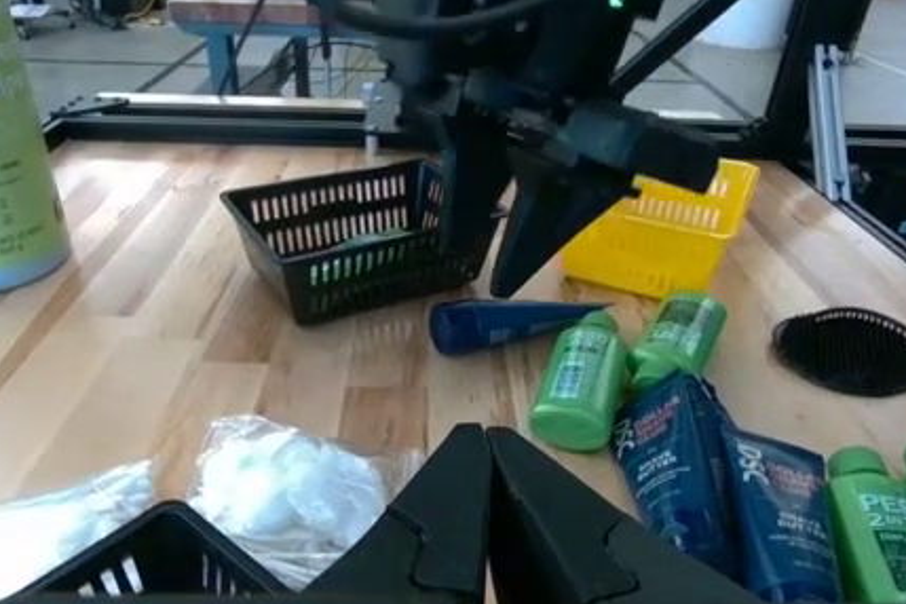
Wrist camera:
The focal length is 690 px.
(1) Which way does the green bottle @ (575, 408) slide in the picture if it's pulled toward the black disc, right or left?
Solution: right
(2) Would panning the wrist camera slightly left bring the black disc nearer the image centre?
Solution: no
